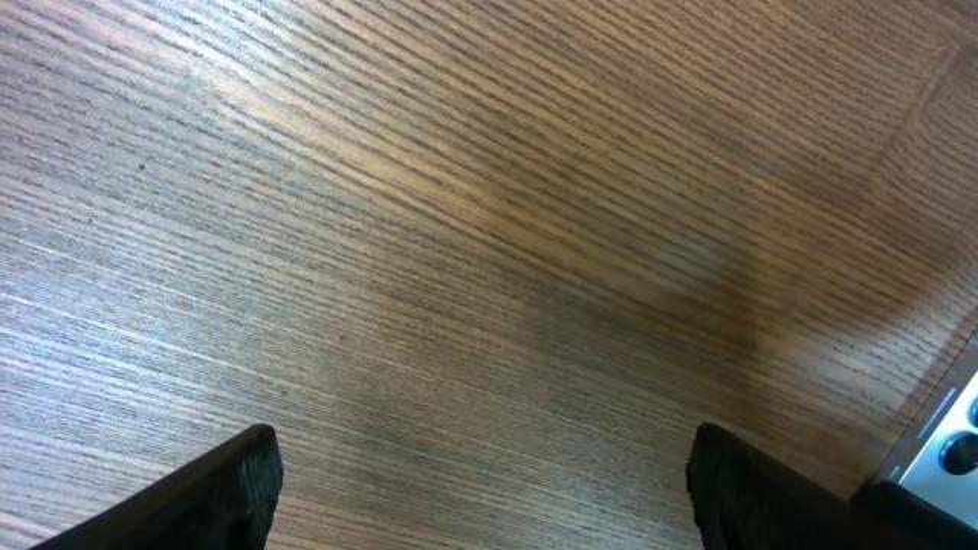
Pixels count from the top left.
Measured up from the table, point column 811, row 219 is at 0.000 m.
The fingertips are 0.043 m off the table.
